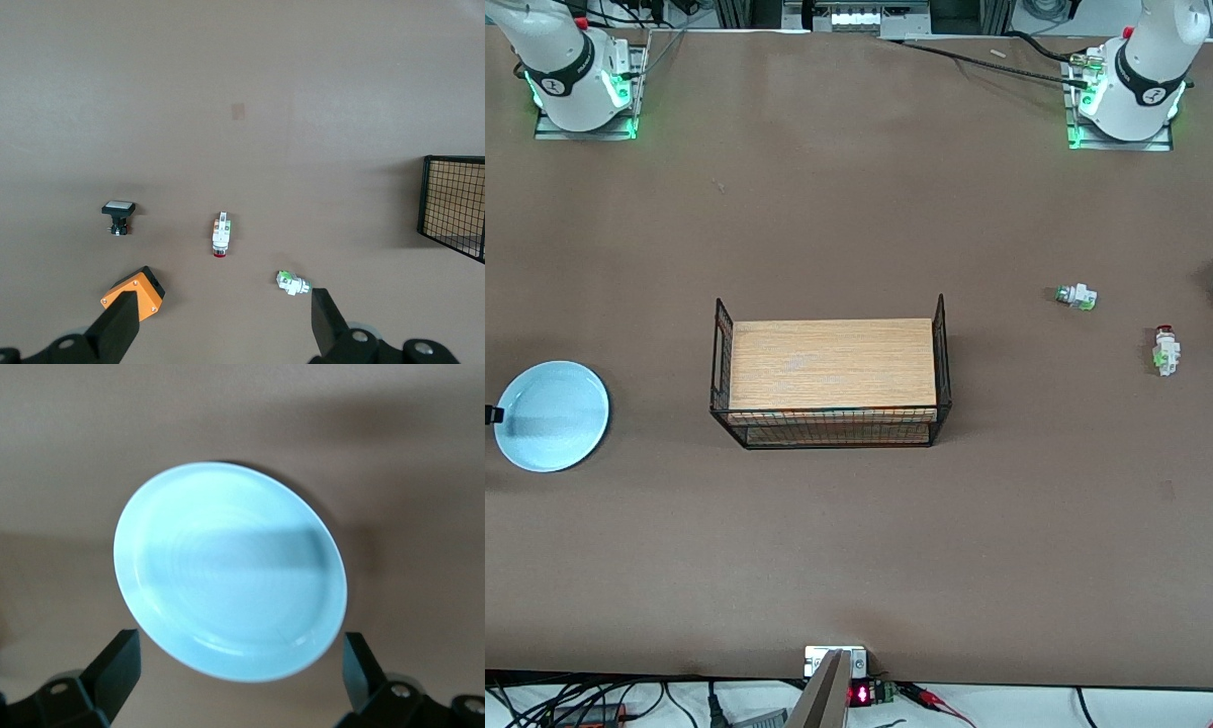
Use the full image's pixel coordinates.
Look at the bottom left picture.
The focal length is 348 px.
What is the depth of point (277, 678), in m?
0.28
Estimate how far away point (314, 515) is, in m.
0.23
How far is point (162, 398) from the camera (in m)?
0.25
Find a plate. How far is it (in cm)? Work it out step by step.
Location: (229, 584)
Edges: (138, 490), (322, 654)
Size in pixels = sqrt((322 - 138)^2 + (654 - 490)^2) = 246 px
Physical size ≈ 18.8 cm
Distance from the camera = focal length * physical size / size in pixels = 348 * 18.8 / 246 = 26.6 cm
